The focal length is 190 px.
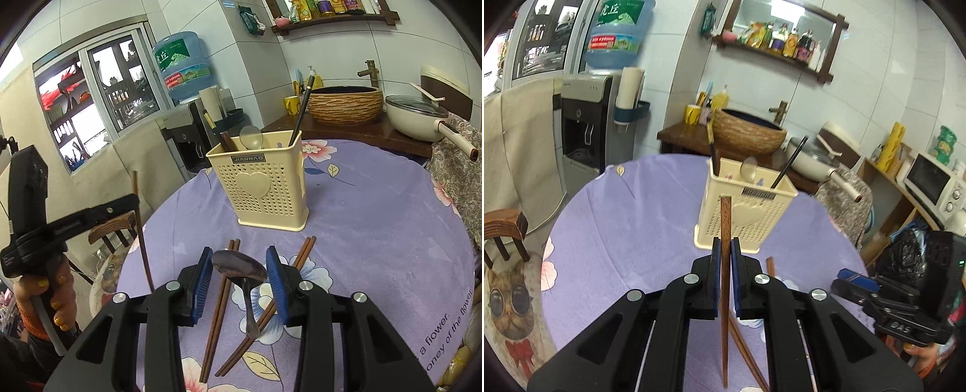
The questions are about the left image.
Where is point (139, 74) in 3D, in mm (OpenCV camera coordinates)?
(-658, -838, 842)

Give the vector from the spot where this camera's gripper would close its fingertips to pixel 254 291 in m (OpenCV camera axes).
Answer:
(0.019, 0.088, 0.112)

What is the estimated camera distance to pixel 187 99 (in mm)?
828

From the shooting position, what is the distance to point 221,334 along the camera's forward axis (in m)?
0.200

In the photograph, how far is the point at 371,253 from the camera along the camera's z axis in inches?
8.35

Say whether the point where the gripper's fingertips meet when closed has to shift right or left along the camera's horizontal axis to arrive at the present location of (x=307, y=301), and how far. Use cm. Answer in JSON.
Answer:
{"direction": "right", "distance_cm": 2.8}

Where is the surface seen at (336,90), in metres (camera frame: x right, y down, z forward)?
(0.512, -0.610, 0.753)

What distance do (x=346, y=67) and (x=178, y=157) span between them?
3.820 ft

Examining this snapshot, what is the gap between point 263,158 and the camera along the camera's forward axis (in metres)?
0.238

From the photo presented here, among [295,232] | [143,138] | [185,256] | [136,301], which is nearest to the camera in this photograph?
[136,301]

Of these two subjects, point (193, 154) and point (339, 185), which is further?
point (193, 154)

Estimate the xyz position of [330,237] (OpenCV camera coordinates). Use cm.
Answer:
(14.5, 5.4, 26.9)

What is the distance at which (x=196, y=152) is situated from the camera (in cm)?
103.5

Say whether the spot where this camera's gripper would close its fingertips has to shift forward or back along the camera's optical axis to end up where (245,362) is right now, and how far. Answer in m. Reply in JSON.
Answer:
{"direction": "forward", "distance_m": 0.031}

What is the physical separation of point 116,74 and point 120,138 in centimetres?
46.6

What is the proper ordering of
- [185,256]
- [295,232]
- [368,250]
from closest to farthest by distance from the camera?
[368,250] → [295,232] → [185,256]

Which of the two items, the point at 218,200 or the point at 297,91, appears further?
the point at 297,91

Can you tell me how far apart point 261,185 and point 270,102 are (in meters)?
0.818

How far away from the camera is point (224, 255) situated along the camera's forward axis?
11.8 centimetres

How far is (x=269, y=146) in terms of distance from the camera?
0.295 meters

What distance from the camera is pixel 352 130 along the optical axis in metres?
0.566

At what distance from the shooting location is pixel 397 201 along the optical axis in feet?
0.830

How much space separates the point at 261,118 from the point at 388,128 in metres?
0.619

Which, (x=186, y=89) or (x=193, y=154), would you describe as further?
(x=193, y=154)

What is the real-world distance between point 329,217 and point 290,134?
159 millimetres

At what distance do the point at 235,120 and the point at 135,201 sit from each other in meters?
0.782

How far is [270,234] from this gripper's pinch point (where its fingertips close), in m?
0.197
